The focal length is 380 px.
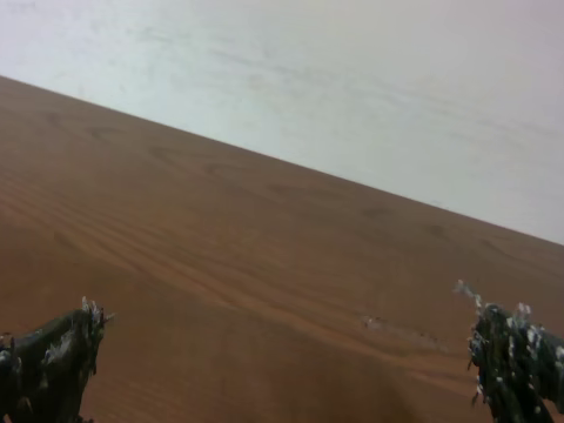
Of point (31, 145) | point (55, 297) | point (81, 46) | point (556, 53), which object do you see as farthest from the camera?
point (81, 46)

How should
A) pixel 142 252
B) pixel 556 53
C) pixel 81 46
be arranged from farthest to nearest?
pixel 81 46 > pixel 556 53 > pixel 142 252

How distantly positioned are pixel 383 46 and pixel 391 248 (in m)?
0.280

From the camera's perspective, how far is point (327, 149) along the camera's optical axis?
0.616m

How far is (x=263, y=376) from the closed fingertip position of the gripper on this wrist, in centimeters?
21.1

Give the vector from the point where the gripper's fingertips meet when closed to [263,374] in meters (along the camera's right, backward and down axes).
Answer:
(-0.012, -0.193, 0.089)

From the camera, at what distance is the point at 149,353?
0.283 m

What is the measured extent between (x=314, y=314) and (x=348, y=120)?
339 millimetres

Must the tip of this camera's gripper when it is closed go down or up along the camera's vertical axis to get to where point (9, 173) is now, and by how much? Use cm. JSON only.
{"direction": "up", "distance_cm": 8.0}

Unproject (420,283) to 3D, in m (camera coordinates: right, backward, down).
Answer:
(0.153, -0.424, 0.080)

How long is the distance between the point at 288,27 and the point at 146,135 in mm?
282

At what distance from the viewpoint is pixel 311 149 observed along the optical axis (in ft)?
2.044

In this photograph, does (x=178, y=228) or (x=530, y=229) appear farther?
(x=530, y=229)

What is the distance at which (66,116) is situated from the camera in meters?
0.625

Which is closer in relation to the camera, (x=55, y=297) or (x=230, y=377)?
(x=230, y=377)

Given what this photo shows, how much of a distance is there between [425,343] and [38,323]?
12.76 inches

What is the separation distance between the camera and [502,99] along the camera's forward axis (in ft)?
1.700

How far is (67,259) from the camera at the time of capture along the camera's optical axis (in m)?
0.348

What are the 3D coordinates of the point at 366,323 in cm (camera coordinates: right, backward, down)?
(7.8, -35.5, 10.4)

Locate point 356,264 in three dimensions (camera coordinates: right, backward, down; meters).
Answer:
(0.084, -0.431, 0.060)

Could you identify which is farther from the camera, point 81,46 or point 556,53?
point 81,46

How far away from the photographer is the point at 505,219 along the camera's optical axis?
58.7 cm

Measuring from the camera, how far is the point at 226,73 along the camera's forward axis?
0.605 m

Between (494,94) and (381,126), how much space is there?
15.3 centimetres

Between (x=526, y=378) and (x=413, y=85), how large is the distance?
52.7cm

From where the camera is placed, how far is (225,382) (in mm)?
275

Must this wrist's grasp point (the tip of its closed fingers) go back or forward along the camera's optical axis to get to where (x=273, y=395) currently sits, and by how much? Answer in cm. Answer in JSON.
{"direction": "forward", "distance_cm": 18.0}
